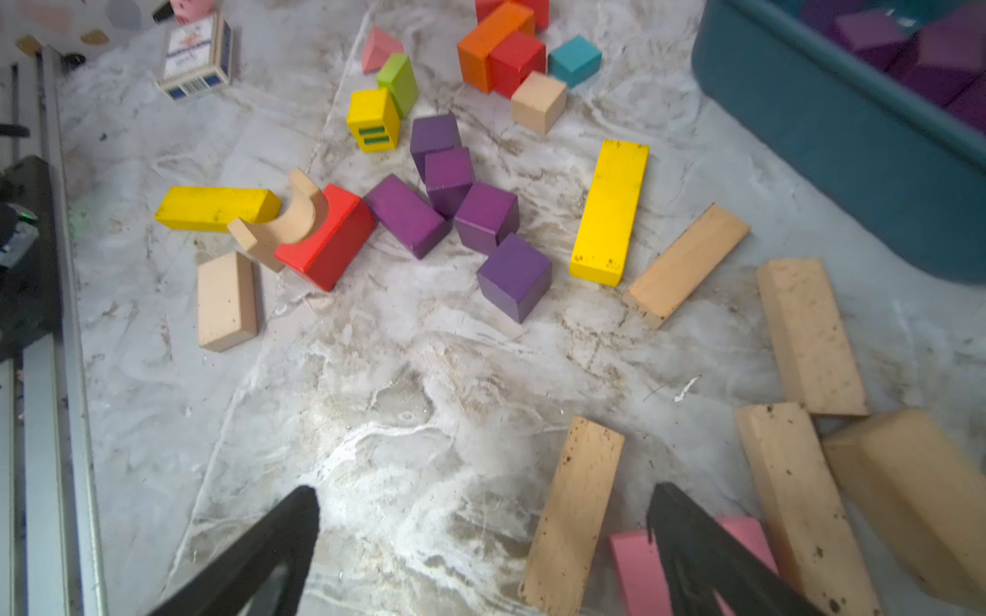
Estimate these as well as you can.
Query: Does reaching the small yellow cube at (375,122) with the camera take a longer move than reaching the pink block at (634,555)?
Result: Yes.
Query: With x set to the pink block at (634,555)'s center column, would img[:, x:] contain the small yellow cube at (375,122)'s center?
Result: No.
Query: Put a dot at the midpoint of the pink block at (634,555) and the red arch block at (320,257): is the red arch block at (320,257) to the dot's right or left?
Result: Left.
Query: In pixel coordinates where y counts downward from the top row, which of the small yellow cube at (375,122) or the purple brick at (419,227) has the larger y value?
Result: The purple brick.
